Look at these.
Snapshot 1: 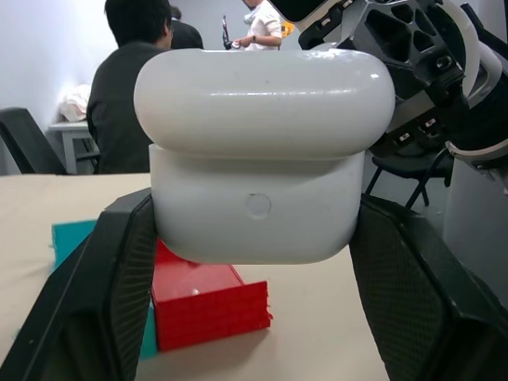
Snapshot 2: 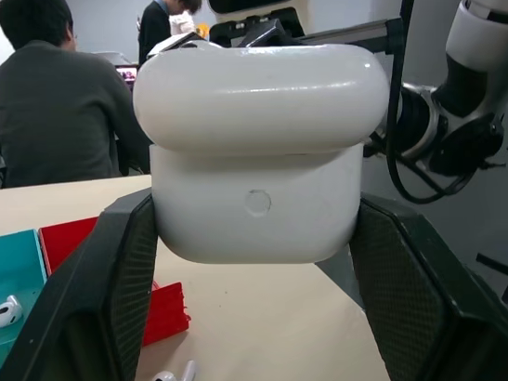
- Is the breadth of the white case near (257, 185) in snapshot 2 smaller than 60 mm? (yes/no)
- yes
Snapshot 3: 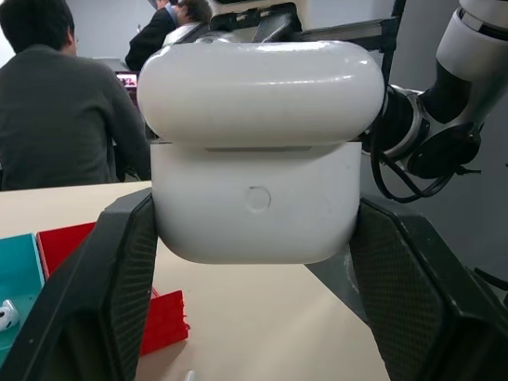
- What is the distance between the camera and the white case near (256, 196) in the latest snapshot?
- The white case near (256, 196) in the latest snapshot lies at roughly 83 mm from the camera.
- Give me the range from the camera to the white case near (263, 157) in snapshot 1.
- The photo places the white case near (263, 157) in snapshot 1 at a depth of 79 mm.
